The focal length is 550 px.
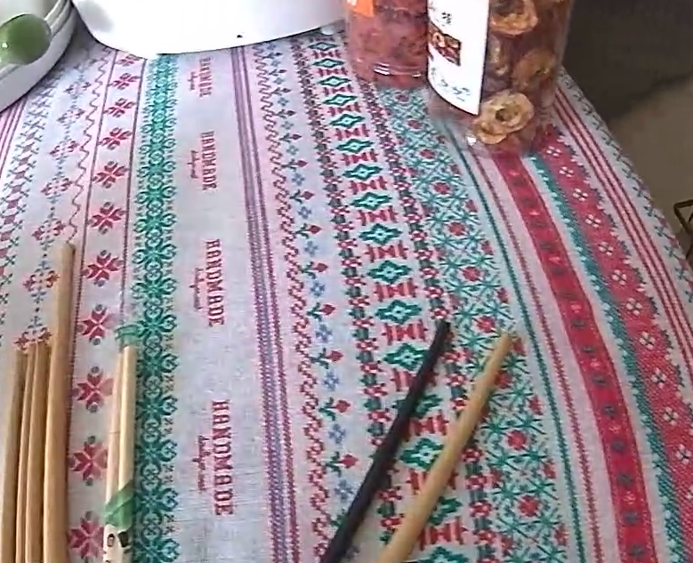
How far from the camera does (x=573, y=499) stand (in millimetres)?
157

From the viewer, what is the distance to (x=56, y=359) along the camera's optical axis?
188 mm

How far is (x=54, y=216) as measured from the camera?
0.239 meters

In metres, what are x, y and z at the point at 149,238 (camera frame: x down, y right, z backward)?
(-0.020, -0.082, -0.223)

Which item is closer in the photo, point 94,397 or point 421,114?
point 94,397

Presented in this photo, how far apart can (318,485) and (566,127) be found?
0.695 ft

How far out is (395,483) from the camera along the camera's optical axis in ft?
0.536

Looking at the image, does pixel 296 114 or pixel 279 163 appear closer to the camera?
pixel 279 163

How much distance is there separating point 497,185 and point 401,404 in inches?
4.39

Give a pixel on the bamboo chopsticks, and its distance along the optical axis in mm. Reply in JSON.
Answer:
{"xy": [56, 516], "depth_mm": 152}

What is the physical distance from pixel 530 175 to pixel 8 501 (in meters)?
0.253

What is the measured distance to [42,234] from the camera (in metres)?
0.233

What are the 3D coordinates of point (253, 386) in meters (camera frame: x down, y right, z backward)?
(0.036, -0.032, -0.184)

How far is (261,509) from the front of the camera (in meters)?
0.159

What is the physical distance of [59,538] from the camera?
0.486 feet

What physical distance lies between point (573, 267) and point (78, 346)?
19.9cm

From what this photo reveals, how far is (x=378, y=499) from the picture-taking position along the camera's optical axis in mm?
160
